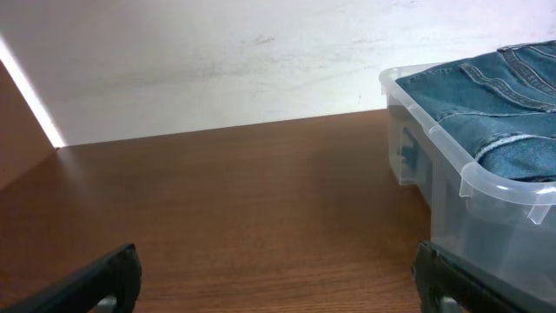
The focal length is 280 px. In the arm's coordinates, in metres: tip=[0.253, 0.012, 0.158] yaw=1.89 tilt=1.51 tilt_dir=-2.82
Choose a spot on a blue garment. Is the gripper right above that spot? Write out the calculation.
Blue garment: at (485, 94)
Going straight down, the gripper lands: below the picture
Offset right in the picture: about 0.207 m
Offset up in the picture: about 0.211 m
Picture right, in the arm's axes = (cos(yaw), sin(yaw)) = (cos(1.89), sin(1.89)) = (-0.314, 0.949)
Picture up, in the arm's axes = (-sin(yaw), cos(yaw)) = (-0.949, -0.314)
Move = offset right * picture right + offset up * picture up = 0.207 * (-0.314, 0.949) + 0.211 * (-0.949, -0.314) = (-0.265, 0.130) m
Goal = tip + move = (0.253, 0.012) + (-0.265, 0.130) = (-0.012, 0.142) m
Distance to move = sqrt((-0.265)^2 + 0.130^2) = 0.295 m
Lined up (within 0.02 m)? 0.295 >= 0.02, so no
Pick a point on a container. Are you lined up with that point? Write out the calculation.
Container: at (493, 223)
Going straight down, the gripper lands: below the picture
Offset right in the picture: about 0.136 m
Offset up in the picture: about 0.074 m
Picture right, in the arm's axes = (cos(yaw), sin(yaw)) = (cos(1.89), sin(1.89)) = (-0.314, 0.949)
Picture up, in the arm's axes = (-sin(yaw), cos(yaw)) = (-0.949, -0.314)
Move = offset right * picture right + offset up * picture up = 0.136 * (-0.314, 0.949) + 0.074 * (-0.949, -0.314) = (-0.113, 0.106) m
Goal = tip + move = (0.253, 0.012) + (-0.113, 0.106) = (0.140, 0.118) m
Distance to move = sqrt((-0.113)^2 + 0.106^2) = 0.155 m
Lined up (within 0.02 m)? 0.155 >= 0.02, so no
